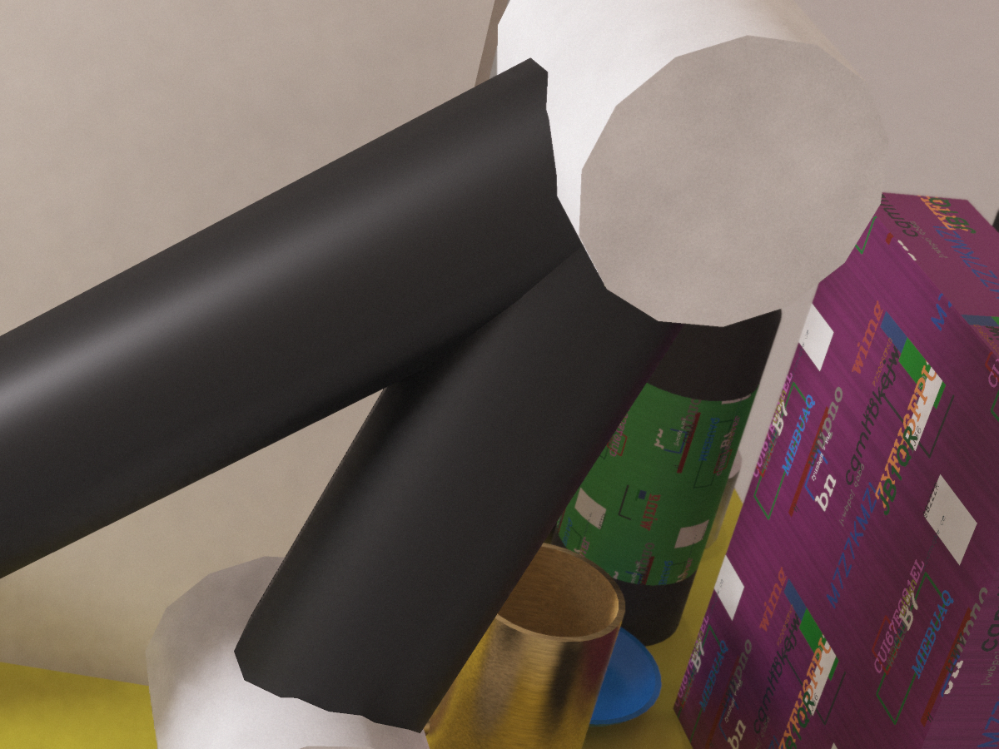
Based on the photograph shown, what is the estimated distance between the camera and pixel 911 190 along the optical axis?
12.946 feet

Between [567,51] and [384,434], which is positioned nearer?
[567,51]

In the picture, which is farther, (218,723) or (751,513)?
(751,513)

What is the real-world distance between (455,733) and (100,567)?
173 millimetres

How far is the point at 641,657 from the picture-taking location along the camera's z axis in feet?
3.374

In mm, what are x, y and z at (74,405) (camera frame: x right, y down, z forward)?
(-138, 10, 673)

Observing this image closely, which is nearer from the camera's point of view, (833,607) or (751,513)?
(833,607)

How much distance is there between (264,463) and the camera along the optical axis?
89.0 centimetres

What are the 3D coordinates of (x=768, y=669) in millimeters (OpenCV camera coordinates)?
(120, 132, 928)

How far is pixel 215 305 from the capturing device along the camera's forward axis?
662mm

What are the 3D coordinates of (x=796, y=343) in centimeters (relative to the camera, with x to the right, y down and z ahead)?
(47.0, -4.9, 329.1)

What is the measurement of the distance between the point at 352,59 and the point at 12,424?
0.683ft

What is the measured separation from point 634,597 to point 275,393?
0.411 metres

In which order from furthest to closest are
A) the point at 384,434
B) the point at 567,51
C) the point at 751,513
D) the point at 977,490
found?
the point at 751,513 > the point at 977,490 > the point at 384,434 > the point at 567,51

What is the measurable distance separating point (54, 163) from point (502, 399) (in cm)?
24.6

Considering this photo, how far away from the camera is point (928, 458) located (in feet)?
2.661

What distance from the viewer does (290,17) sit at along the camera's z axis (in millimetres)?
788

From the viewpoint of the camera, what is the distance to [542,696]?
87.8 cm

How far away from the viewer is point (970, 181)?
405.4 cm

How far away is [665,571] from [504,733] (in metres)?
0.177

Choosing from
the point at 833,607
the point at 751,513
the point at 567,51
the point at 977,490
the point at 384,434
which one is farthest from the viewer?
the point at 751,513

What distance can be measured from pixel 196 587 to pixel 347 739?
108mm

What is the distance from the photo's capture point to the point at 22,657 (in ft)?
3.084
